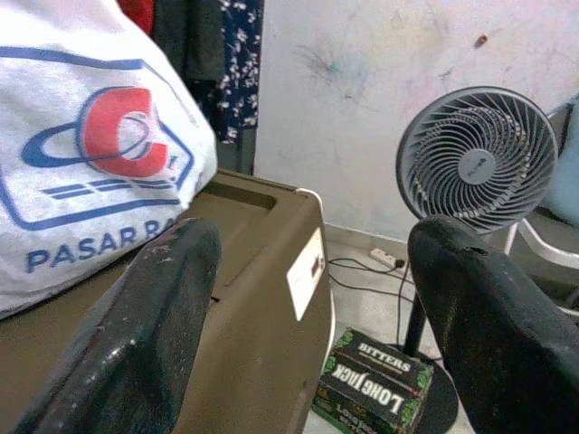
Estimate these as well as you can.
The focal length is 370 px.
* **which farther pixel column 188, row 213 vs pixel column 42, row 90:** pixel column 188, row 213
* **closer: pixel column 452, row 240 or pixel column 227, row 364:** pixel column 452, row 240
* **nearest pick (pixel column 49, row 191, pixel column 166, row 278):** pixel column 166, row 278
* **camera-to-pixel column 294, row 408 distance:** 336 mm
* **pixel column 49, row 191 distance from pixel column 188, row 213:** 152 mm
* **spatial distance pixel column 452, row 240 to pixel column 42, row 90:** 230 mm
